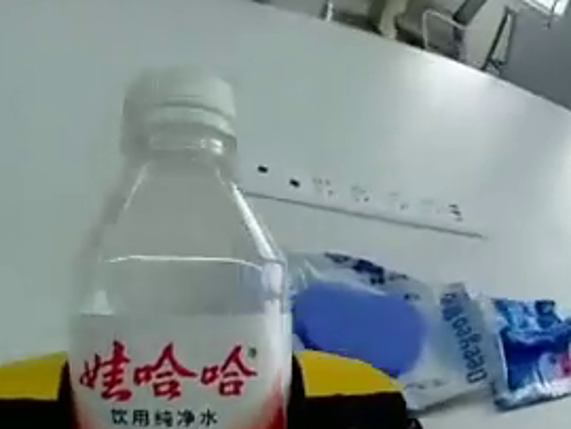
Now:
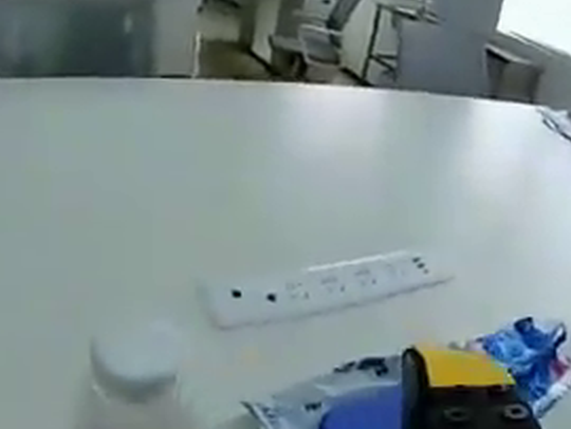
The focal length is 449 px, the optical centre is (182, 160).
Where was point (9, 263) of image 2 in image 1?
[70, 100]
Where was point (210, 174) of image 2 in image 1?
[280, 82]
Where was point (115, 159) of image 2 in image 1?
[197, 51]
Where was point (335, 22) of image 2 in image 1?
[461, 16]
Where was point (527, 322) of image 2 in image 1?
[549, 304]
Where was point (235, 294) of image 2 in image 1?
[261, 170]
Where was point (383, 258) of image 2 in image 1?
[423, 195]
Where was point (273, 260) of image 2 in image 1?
[311, 159]
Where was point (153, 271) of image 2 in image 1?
hidden
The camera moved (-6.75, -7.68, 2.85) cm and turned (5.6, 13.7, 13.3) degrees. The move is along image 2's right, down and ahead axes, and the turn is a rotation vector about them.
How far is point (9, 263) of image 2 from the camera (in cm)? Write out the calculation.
In image 1: (70, 100)
Lens distortion: too large to triangulate
Estimated depth ≈ 39.8 cm
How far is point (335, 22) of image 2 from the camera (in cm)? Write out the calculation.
In image 1: (461, 16)
Lens distortion: too large to triangulate
Estimated depth ≈ 282.0 cm
